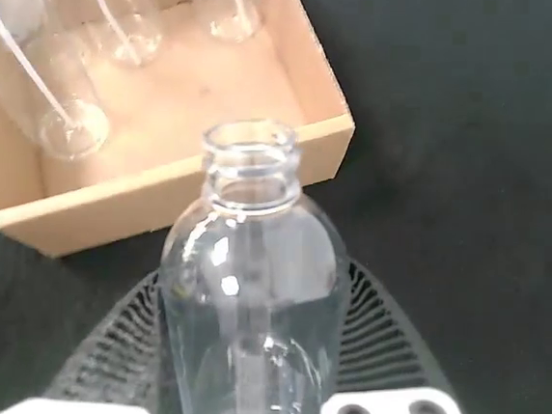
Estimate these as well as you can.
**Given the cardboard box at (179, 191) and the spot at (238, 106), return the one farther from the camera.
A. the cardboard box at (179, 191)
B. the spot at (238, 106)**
B

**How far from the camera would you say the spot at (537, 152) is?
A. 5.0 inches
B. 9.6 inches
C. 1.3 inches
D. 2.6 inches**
B

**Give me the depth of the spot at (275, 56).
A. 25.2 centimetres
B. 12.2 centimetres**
A

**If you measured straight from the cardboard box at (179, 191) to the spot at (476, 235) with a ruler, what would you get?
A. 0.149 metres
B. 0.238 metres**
A

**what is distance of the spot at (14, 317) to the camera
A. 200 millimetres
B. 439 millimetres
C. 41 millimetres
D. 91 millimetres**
A

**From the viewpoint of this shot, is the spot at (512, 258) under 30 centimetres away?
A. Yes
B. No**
A

